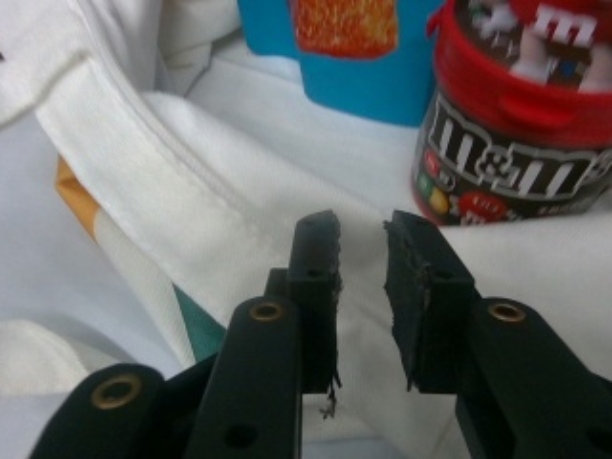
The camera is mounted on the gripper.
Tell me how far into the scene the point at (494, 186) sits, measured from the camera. ~122 millimetres
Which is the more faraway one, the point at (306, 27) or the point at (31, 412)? the point at (306, 27)
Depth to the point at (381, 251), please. ~108 millimetres
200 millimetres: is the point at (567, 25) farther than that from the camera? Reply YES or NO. NO
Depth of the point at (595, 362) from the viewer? ~99 millimetres
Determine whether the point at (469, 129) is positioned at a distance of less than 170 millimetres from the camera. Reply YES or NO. YES
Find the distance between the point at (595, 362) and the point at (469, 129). ~68 millimetres
